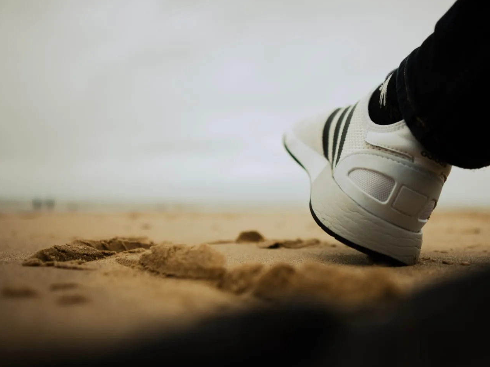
The camera sees the black sock near (385, 103) at a depth of 44.2 cm.
The black sock near (385, 103) and the shoe's white rubber sole near (351, 213) are 12.4 cm apart.
